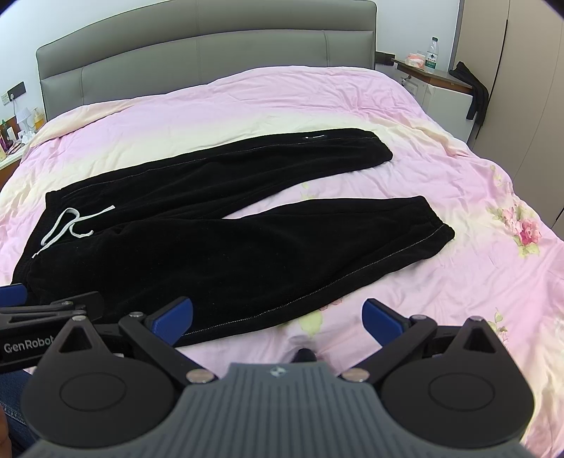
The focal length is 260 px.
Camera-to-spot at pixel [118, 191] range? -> 52.0 cm
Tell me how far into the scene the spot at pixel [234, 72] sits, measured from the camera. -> 100.0 cm
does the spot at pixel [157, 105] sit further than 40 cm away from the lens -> yes
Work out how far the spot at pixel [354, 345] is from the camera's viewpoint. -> 31.4 cm
